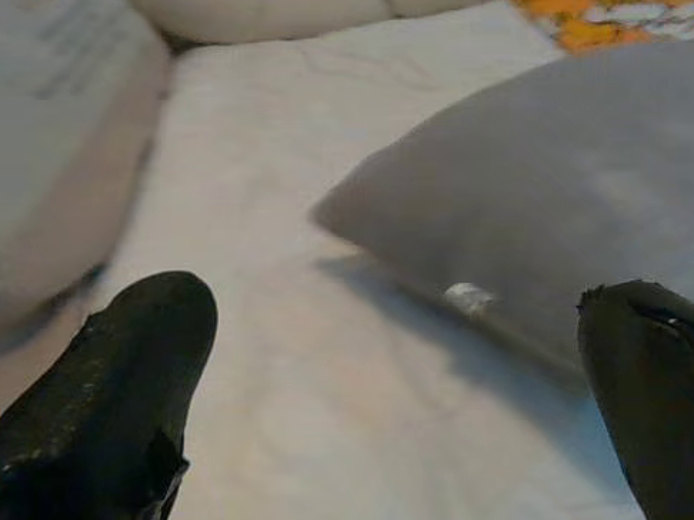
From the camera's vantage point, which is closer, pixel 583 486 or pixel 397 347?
pixel 583 486

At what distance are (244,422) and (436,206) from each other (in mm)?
177

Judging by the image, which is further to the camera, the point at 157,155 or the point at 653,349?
the point at 157,155

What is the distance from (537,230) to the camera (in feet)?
0.998

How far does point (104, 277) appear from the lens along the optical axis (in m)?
0.507

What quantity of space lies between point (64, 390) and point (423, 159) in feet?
1.093

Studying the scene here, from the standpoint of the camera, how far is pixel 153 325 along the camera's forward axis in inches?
3.07

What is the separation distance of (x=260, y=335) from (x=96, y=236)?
0.672ft

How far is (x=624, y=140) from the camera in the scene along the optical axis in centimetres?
33.9

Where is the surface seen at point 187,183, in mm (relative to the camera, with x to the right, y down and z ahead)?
(-177, -84, 644)

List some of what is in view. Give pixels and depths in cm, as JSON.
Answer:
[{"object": "pillow", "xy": [600, 189], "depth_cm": 31.0}]

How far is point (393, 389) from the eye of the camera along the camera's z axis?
372mm

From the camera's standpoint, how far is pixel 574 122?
1.172ft

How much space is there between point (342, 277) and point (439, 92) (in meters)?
0.447

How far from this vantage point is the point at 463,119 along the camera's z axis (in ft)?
1.274

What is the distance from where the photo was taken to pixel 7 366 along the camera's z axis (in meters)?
0.387

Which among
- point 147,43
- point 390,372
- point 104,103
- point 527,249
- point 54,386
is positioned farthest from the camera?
point 147,43

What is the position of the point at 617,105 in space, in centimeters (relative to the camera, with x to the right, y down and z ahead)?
(17.4, -10.0, 37.1)
